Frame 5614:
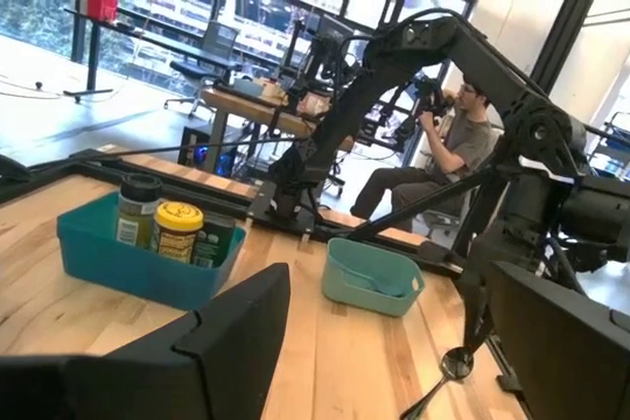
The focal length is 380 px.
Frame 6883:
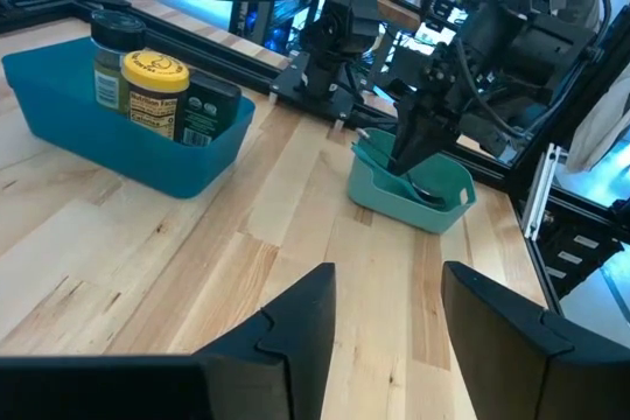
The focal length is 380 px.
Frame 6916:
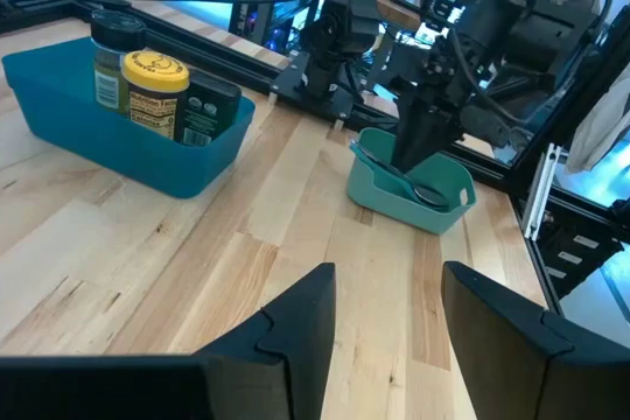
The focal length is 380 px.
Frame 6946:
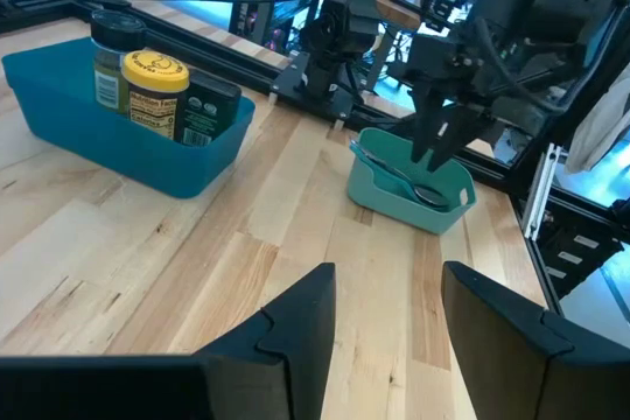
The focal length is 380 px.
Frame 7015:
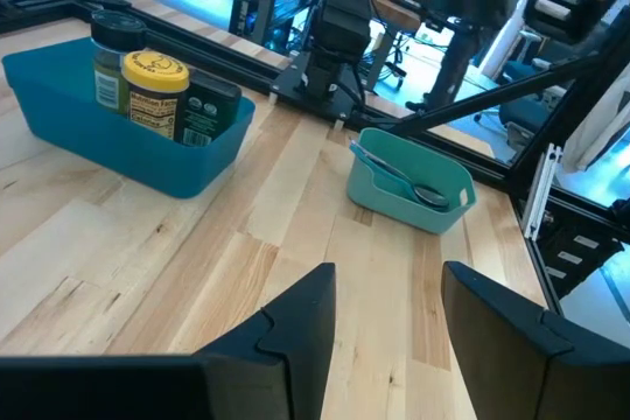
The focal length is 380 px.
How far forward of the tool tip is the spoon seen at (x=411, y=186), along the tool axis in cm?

37.0

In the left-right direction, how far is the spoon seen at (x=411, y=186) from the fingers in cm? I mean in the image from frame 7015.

right by 5.3

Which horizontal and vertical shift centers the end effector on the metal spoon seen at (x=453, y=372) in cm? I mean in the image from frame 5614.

right by 11.0 and down by 31.0

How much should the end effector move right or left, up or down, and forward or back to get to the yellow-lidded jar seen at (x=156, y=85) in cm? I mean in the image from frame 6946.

left by 17.6, up by 4.9 and forward by 22.3

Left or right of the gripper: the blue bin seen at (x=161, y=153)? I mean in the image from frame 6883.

left

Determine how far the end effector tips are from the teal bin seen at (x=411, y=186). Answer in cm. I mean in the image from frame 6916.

36.9

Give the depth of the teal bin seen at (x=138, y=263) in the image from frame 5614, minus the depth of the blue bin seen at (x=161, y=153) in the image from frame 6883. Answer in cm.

8.9

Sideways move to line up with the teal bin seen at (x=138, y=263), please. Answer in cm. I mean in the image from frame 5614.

left by 25.7

